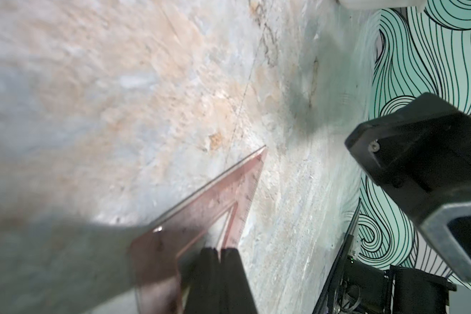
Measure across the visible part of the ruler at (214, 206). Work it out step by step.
Physical size ≈ 8.6 cm
Endpoints: (137, 302), (264, 146)
Size in pixels = √((264 - 137)² + (302 - 146)²) = 201 px
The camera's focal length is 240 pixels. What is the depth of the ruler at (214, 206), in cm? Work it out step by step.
Depth = focal length · physical size / size in pixels = 240 · 8.6 / 201 = 10.3 cm
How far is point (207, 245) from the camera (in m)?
0.098
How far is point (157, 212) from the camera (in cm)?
7.5
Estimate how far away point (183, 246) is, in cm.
8.6
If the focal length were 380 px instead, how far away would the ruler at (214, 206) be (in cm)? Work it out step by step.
Depth = focal length · physical size / size in pixels = 380 · 8.6 / 201 = 16.3 cm
